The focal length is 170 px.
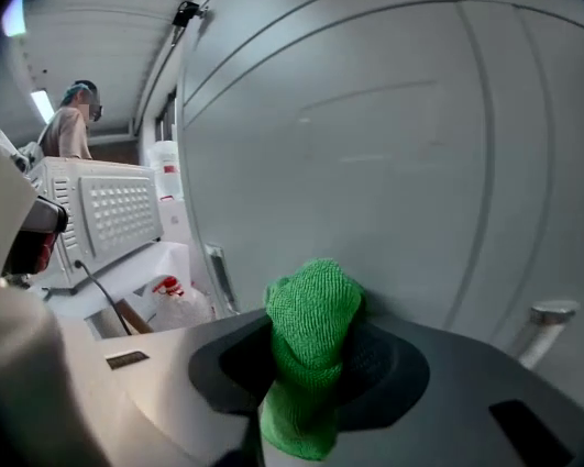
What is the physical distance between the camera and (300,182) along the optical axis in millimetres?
89

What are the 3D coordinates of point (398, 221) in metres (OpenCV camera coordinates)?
(0.046, -0.005, 0.062)

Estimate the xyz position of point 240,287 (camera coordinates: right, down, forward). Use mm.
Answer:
(-57, 59, 177)

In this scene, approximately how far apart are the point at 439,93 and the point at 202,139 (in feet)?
0.618

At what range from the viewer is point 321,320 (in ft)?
0.223

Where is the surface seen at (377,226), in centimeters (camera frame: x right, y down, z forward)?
(3.9, -0.3, 6.9)

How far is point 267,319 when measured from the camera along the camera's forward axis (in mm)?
80

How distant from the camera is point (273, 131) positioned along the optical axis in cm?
9.0

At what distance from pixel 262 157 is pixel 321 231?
61mm

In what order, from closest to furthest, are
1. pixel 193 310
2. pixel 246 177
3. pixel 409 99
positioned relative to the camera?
pixel 409 99 < pixel 246 177 < pixel 193 310

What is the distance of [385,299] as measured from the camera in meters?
0.076

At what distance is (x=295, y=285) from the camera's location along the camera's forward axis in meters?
0.075

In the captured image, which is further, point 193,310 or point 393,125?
point 193,310

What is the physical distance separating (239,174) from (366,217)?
9.8cm

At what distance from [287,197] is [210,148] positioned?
4.11 inches

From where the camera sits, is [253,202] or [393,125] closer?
[393,125]

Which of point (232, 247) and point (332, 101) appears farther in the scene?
point (232, 247)

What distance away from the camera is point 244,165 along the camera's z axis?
114mm

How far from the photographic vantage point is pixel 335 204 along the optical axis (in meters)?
0.079

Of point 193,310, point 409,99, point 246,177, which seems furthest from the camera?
point 193,310

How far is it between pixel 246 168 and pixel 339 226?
78 mm

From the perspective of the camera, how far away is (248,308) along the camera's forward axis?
0.604 feet

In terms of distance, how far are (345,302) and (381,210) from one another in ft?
0.150
